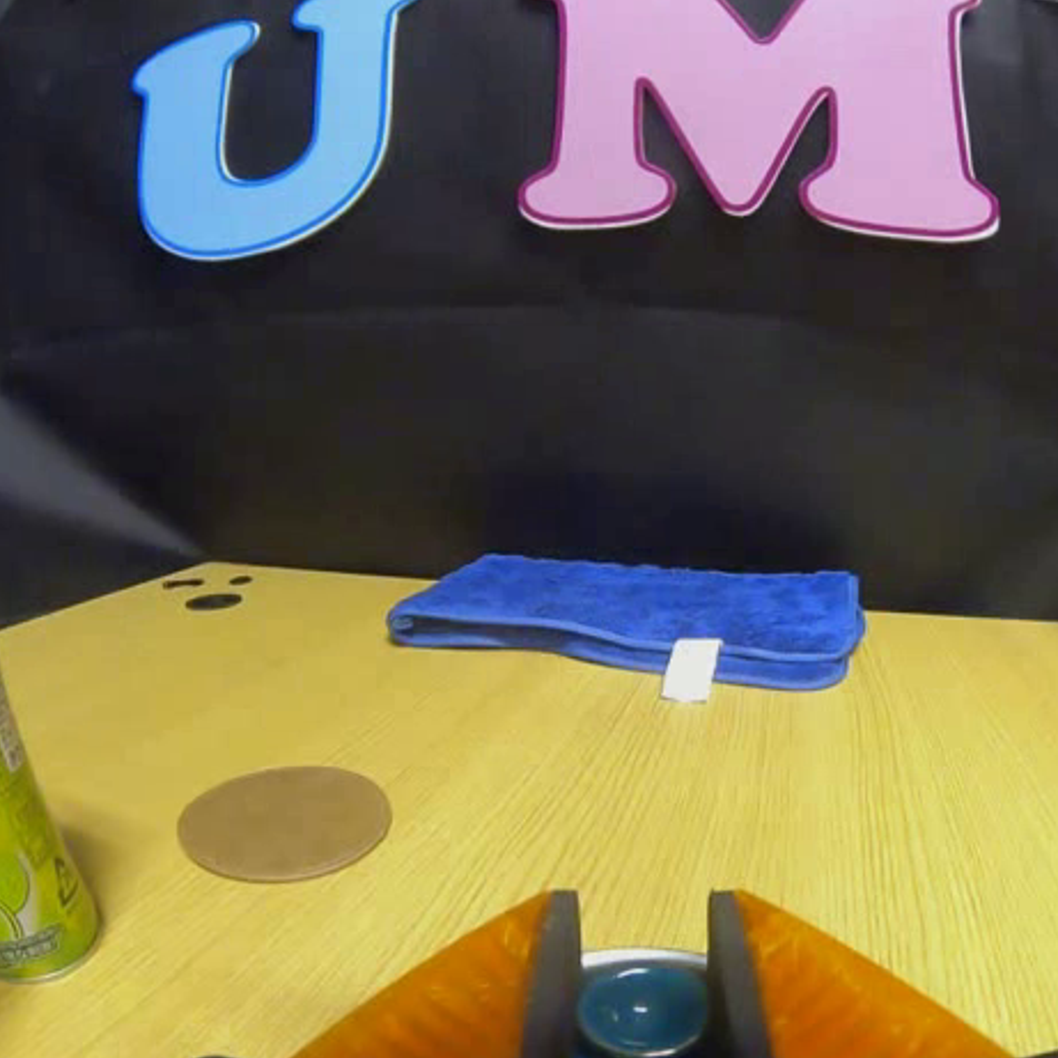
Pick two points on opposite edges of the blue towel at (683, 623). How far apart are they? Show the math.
Physical size ≈ 38.2 cm
Edge pixels: (393, 608), (861, 633)
Size in the image = √((861 - 393)² + (633 - 608)²) = 469 px
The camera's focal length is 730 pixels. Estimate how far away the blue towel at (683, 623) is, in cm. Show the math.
Distance = focal length × physical size / size in the image = 730 × 38.2 / 469 = 59.5 cm
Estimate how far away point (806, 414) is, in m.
0.600
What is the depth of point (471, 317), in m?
0.589
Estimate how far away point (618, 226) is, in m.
0.534
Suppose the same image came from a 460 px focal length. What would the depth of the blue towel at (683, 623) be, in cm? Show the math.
Distance = focal length × physical size / size in the image = 460 × 38.2 / 469 = 37.5 cm
